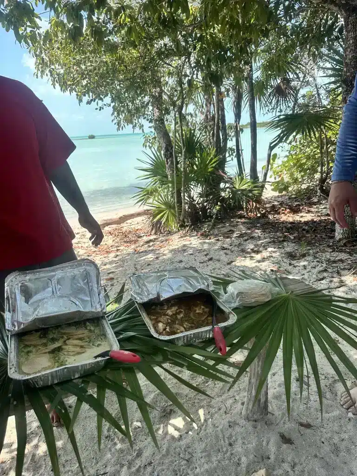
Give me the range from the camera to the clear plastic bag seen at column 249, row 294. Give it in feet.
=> 5.3
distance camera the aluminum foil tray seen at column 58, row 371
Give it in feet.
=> 4.0
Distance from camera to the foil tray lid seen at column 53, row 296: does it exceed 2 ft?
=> yep
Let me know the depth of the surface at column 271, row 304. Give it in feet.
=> 5.4
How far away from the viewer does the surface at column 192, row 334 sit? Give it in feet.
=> 4.6
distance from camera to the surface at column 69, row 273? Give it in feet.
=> 5.1
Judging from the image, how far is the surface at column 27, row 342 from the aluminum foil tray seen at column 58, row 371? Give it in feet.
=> 0.7
